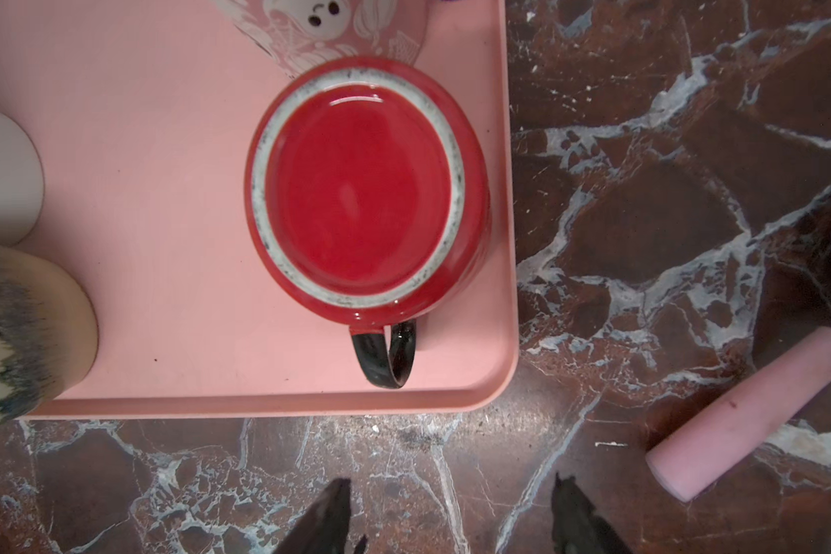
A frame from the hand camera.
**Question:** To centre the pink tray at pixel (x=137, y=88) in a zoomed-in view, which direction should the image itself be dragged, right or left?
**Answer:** Right

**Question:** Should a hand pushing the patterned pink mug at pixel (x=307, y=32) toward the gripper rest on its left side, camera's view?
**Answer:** Yes

